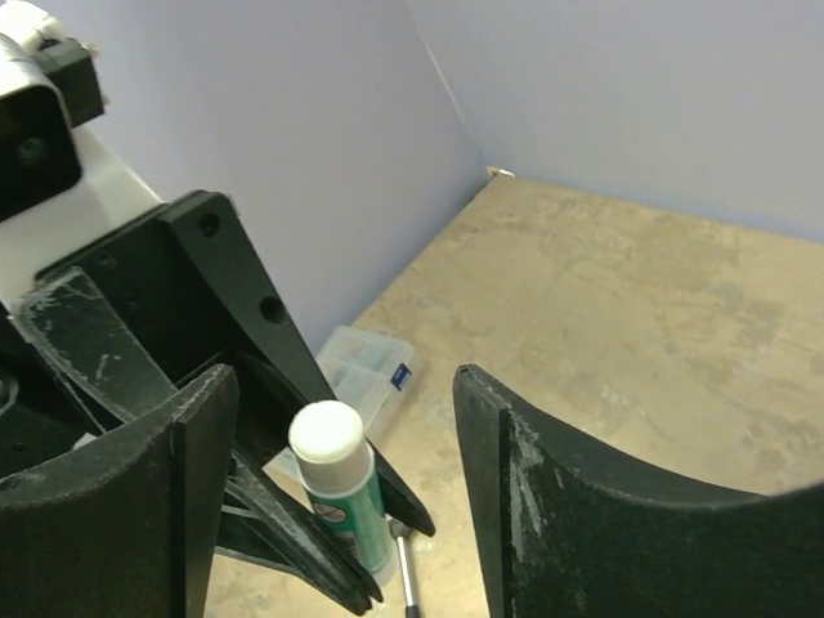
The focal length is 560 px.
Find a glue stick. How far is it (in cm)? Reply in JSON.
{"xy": [335, 456], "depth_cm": 13.5}
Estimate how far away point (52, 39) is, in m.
0.16
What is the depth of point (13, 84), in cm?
13.9
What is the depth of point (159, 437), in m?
0.11
